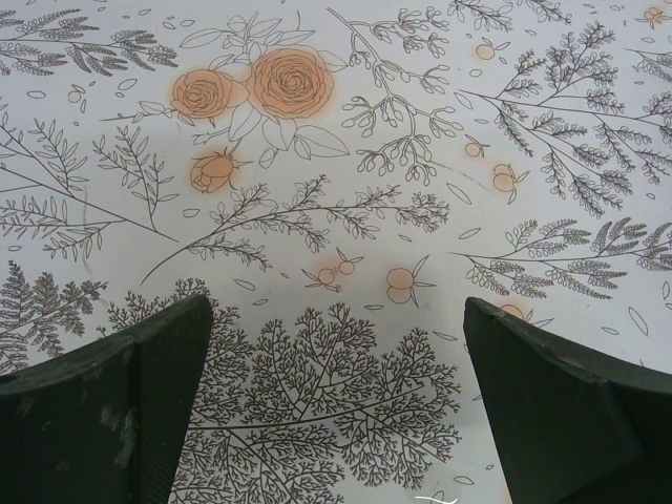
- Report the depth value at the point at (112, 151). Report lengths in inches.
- 7.1 in
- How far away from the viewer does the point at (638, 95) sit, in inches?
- 7.9 in
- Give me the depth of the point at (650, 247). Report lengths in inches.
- 7.1 in
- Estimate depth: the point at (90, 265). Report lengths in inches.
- 6.6 in
